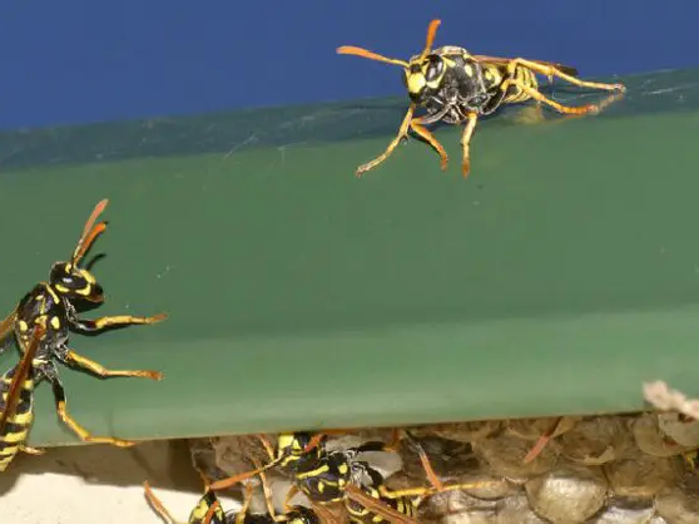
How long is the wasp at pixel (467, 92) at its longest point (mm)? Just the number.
20
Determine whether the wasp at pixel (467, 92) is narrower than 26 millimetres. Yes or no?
yes
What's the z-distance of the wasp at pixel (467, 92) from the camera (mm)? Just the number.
157
